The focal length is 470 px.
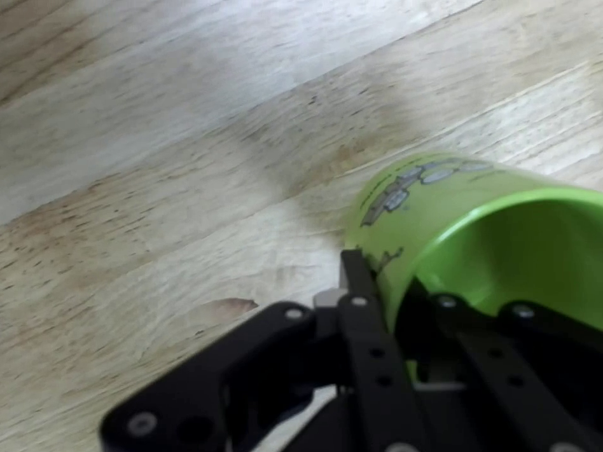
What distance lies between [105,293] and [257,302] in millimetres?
85

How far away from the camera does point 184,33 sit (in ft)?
0.744

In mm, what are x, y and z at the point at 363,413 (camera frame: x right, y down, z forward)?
(10, 32, 79)

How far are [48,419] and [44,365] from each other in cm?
3.7

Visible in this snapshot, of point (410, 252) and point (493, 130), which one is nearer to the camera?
point (410, 252)

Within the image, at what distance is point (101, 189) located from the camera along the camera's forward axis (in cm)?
24.2

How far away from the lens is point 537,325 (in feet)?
0.383

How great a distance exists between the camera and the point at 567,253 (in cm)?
18.8

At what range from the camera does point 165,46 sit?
0.227 m

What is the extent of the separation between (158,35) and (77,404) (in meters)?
0.214

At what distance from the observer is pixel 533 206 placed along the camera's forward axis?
0.205 m

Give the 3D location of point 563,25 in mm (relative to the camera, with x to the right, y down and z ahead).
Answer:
(137, -105, 248)

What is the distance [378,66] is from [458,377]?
182mm

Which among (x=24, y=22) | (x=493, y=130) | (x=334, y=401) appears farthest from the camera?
(x=493, y=130)

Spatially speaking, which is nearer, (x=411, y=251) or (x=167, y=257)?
(x=411, y=251)

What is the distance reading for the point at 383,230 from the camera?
0.170 meters

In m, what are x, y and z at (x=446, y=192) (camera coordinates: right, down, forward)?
(0.048, -0.011, 0.155)

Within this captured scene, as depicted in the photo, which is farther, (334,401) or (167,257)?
(167,257)

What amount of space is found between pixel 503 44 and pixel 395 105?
0.064 meters

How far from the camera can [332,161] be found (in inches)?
9.95

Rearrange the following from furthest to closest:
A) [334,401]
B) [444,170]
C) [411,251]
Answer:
[444,170]
[411,251]
[334,401]

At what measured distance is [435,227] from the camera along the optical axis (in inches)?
5.51

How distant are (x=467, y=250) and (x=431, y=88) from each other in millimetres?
88
